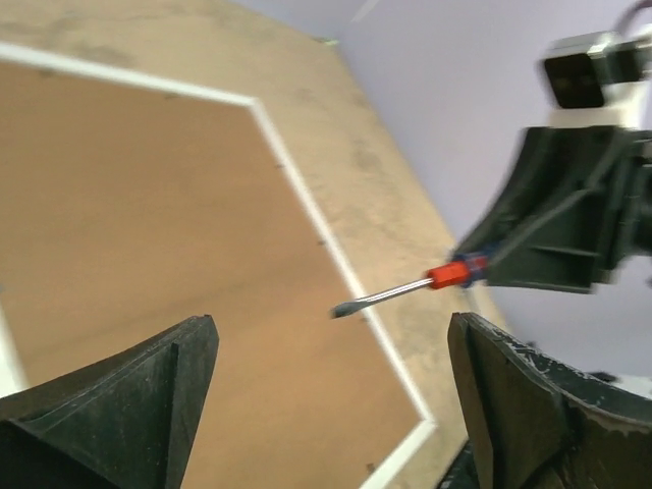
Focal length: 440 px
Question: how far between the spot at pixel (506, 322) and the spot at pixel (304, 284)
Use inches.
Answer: 20.4 in

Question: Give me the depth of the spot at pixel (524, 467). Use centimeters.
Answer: 8.9 cm

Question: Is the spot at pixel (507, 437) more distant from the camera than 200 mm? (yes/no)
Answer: no

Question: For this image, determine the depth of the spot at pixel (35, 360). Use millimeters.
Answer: 250 mm

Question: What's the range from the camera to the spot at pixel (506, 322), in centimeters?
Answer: 79.2 cm

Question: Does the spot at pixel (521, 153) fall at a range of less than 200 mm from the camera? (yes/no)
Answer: no

